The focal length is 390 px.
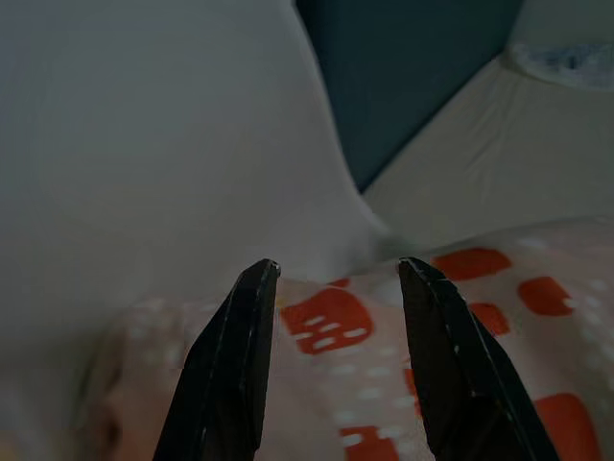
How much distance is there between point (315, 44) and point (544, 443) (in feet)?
1.192

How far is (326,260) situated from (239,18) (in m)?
0.274

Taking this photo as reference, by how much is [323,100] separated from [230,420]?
0.351m

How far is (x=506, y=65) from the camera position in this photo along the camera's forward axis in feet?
3.132

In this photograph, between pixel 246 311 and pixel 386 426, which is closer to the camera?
pixel 246 311

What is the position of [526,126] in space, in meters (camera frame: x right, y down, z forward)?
(0.448, -0.213, 0.803)

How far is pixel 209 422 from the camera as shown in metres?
0.062

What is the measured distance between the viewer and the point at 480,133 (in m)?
0.786

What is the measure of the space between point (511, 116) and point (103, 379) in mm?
863

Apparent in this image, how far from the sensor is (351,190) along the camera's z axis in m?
0.474

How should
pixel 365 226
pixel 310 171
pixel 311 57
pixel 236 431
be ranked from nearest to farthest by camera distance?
pixel 236 431 → pixel 311 57 → pixel 310 171 → pixel 365 226

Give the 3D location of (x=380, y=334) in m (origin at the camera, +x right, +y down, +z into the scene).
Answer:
(0.052, 0.077, 0.286)

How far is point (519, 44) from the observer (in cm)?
99.2

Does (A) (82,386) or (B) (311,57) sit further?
(B) (311,57)

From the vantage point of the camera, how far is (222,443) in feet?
0.219

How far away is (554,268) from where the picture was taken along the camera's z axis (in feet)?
1.077

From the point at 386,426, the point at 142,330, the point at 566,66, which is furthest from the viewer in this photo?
the point at 566,66

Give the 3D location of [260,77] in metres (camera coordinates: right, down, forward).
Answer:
(-0.041, -0.126, 0.325)

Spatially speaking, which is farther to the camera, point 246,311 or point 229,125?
point 229,125

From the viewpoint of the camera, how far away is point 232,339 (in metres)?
0.075

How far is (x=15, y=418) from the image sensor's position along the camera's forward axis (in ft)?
0.781

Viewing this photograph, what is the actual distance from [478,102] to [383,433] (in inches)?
31.60

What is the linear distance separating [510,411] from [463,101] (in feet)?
2.949
